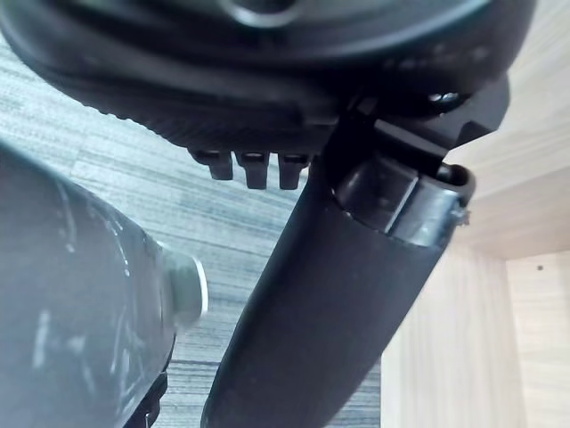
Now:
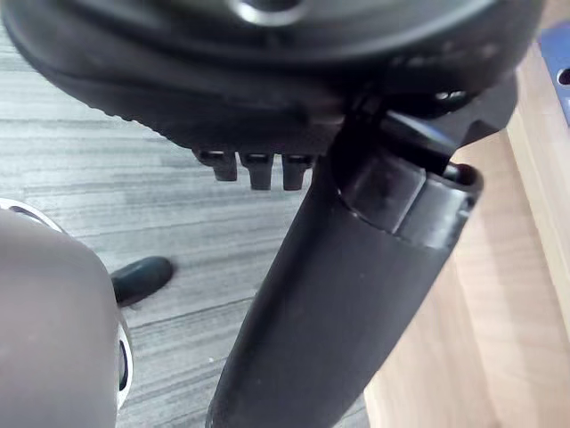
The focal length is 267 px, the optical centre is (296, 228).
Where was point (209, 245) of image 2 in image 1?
[248, 282]
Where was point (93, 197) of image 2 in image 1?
[149, 186]
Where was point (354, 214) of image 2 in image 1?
moved
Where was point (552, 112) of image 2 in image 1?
out of view
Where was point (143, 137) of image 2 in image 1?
hidden
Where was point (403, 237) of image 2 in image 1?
moved
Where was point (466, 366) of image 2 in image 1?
out of view
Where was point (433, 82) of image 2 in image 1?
on the gripper
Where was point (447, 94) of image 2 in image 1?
on the gripper
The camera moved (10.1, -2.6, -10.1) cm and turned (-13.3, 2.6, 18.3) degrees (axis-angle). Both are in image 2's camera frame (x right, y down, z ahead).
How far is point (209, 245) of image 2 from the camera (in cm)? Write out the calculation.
Match in image 1: (248, 282)
Lens distortion: small
With the camera's turn undone = (248, 282) rotated by (13.3, -2.6, -18.3) degrees = (246, 234)
Shift in x = 246 - 209 = 37 px
Pixels from centre = 246 - 296 = -50 px
Depth = (focal length × move right - pixels from centre × move ahead) / shift = (267 × 10.1 - (-50) × (-10.1)) / 37 = (2696.7 - 505) / 37 = 2191.7 / 37 = 59.2 cm
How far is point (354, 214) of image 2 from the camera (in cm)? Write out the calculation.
Match in image 1: it moved, so can't triangulate
Depth ≈ 4.7 cm
